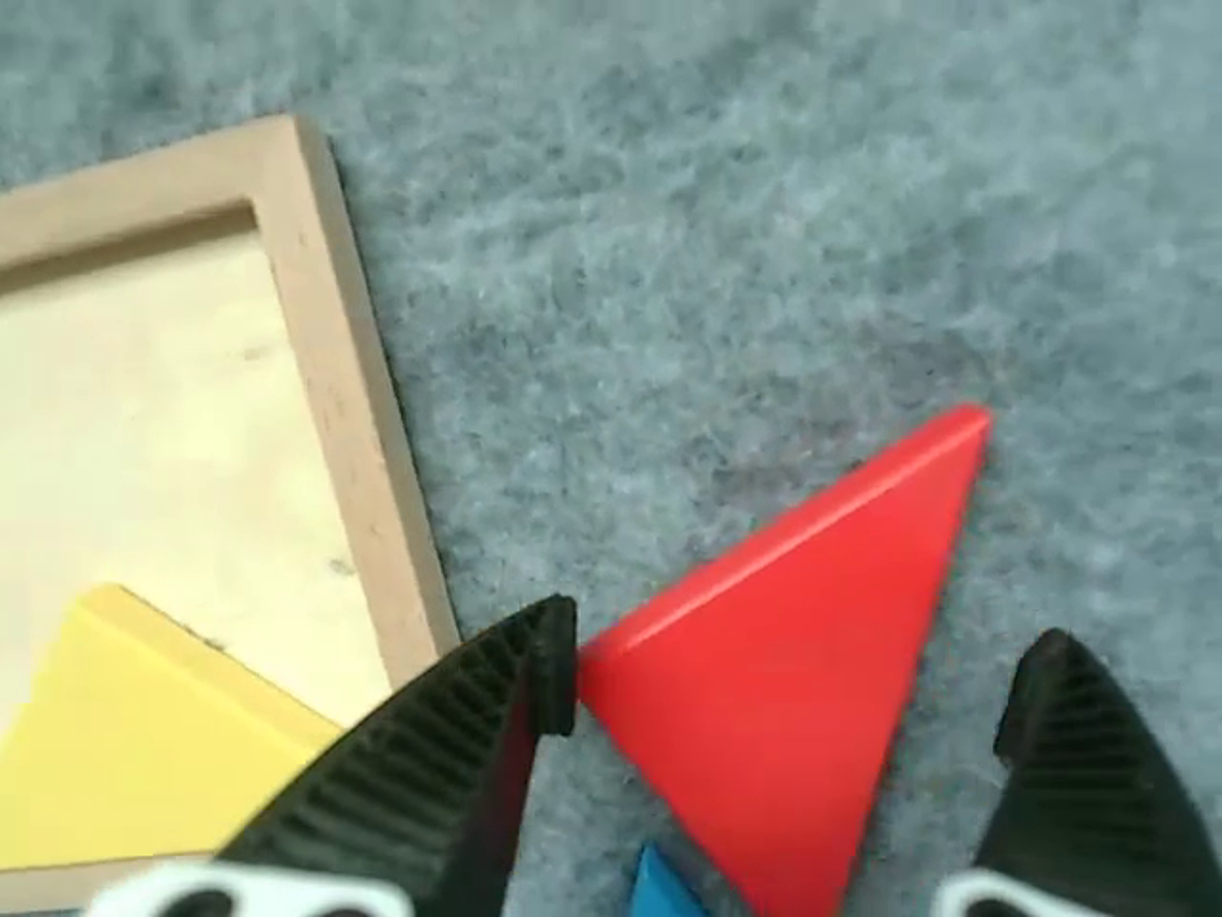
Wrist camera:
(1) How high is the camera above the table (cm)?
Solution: around 12.5 centimeters
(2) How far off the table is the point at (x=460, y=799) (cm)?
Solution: around 5.3 centimeters
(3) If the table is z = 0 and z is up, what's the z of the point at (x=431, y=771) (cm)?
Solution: around 5.0 centimeters
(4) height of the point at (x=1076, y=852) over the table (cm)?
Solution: around 5.2 centimeters
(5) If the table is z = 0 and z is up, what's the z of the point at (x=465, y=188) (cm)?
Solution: around 0.0 centimeters
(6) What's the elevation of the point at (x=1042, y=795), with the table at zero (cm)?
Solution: around 4.4 centimeters
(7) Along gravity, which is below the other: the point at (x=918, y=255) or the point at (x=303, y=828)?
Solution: the point at (x=918, y=255)
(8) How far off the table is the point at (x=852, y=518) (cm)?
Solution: around 1.5 centimeters
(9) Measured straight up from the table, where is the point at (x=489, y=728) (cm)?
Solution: around 4.1 centimeters
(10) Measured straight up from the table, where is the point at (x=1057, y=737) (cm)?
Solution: around 3.5 centimeters
